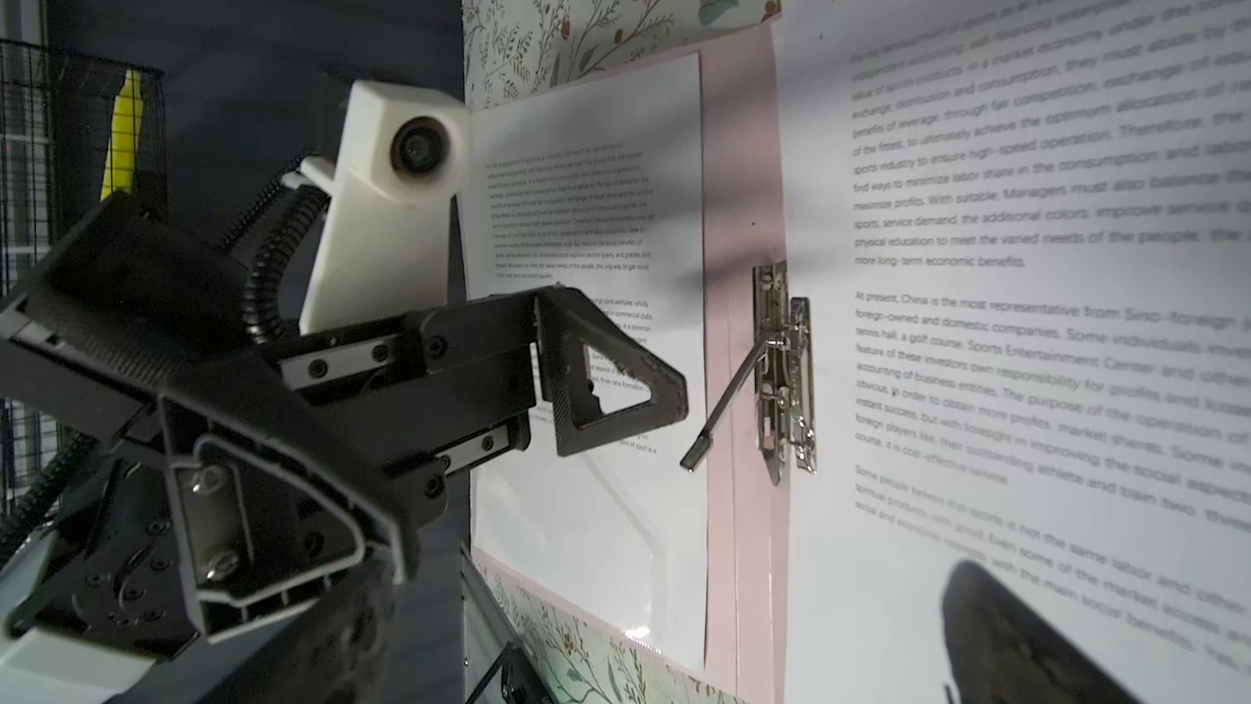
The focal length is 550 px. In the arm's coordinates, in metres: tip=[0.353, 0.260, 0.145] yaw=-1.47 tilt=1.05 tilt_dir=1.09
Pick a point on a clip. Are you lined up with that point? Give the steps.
Clip: pixel (782, 369)
Going straight down, the gripper lands at: (1019, 460)
Gap right in the picture: about -0.097 m
Gap up in the picture: about 0.017 m
Picture right, in the arm's axes = (cos(yaw), sin(yaw)) = (cos(-1.47), sin(-1.47)) = (0.101, -0.995)
Picture up, in the arm's axes = (-sin(yaw), cos(yaw)) = (0.995, 0.101)
Move = gap right * picture right + gap up * picture up = -0.097 * (0.101, -0.995) + 0.017 * (0.995, 0.101) = (0.007, 0.098) m
New position = tip + move = (0.353, 0.260) + (0.007, 0.098) = (0.360, 0.358) m
Length of the move = sqrt(0.007^2 + 0.098^2) = 0.098 m
Lined up (within 0.02 m)? 0.098 >= 0.02, so no
